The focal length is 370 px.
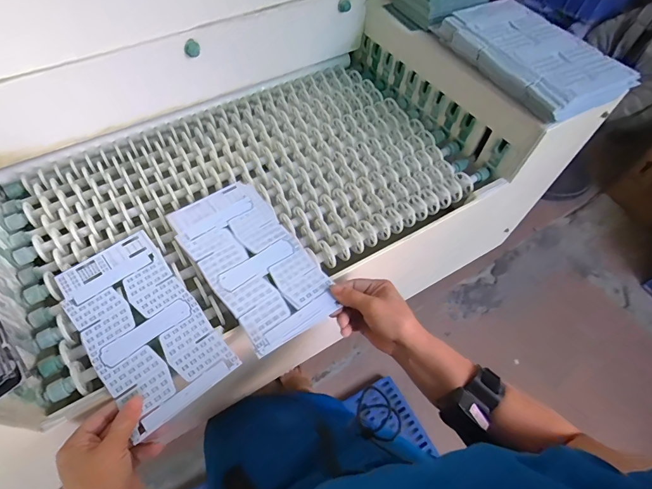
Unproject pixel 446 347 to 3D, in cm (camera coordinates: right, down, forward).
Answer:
(14.1, 12.2, 44.5)

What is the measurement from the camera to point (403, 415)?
591mm

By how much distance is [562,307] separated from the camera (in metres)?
1.598

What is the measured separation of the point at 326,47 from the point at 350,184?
37.3 centimetres

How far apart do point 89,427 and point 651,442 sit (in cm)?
178.0

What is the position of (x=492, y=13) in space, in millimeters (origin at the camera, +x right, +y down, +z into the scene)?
(268, -374, 630)

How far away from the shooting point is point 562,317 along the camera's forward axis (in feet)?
5.214

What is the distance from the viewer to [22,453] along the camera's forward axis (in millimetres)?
718

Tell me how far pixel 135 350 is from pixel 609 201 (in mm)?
2096

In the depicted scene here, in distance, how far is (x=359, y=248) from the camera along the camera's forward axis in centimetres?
55.0

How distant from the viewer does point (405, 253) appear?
97.3 cm

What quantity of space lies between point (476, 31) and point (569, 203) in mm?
1505

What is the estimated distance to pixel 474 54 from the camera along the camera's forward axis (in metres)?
0.591

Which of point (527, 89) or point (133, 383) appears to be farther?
point (527, 89)

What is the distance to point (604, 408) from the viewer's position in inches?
56.78

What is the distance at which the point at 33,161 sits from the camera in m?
0.578

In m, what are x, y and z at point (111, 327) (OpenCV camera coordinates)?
(-0.256, 0.099, 0.420)

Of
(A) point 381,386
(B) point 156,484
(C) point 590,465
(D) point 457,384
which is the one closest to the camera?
(C) point 590,465

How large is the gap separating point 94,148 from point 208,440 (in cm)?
57.4

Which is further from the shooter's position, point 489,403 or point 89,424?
point 489,403

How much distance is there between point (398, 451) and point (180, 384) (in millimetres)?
322

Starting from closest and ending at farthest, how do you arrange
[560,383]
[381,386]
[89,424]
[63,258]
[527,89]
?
[89,424] < [63,258] < [527,89] < [381,386] < [560,383]

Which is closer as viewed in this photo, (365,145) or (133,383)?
(133,383)
